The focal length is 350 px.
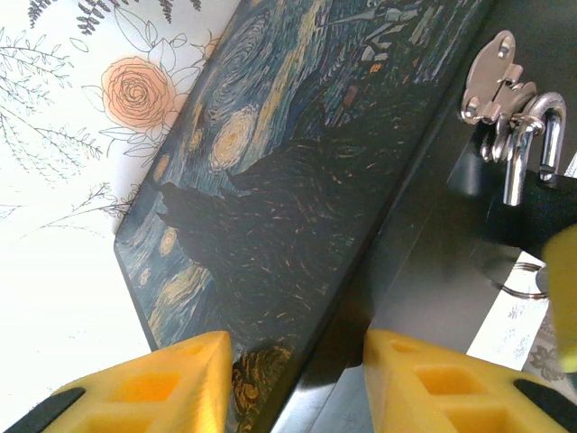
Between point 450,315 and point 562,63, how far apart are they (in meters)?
0.082

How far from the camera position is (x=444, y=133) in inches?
3.14

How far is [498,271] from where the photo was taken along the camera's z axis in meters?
0.116

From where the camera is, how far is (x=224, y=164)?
0.142m

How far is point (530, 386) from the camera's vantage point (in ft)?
0.202

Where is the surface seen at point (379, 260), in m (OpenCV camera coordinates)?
(0.020, 0.010, 0.081)

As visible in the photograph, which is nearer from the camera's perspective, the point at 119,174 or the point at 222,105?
the point at 222,105

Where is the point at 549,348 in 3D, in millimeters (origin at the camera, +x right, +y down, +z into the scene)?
(510, 260, 687)

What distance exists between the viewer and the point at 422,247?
0.093 metres

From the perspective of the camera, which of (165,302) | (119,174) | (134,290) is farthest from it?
(119,174)

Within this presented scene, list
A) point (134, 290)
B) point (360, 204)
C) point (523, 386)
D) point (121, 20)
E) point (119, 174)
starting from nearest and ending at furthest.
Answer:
point (523, 386), point (360, 204), point (134, 290), point (121, 20), point (119, 174)

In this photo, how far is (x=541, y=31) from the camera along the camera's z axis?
0.293 feet

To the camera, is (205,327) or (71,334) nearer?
(205,327)

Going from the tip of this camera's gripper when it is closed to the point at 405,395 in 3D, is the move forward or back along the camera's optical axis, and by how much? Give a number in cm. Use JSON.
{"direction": "back", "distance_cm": 3.2}

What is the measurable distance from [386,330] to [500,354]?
0.650m

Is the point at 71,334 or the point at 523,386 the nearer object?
the point at 523,386

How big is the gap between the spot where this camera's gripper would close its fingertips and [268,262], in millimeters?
24

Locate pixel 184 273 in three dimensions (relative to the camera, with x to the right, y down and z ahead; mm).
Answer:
(-41, 22, 134)

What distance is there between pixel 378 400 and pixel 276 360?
25mm

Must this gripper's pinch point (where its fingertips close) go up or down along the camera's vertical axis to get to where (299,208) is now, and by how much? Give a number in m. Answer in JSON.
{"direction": "up", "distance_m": 0.037}

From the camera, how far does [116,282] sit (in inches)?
9.05

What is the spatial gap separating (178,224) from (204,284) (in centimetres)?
4.4

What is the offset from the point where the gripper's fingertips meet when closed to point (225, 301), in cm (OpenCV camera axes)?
(-2.2, -0.8, 1.4)

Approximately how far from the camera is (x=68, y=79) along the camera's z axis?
0.610 feet

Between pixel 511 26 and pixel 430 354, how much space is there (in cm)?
7.7

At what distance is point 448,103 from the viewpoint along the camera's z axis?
3.07 inches
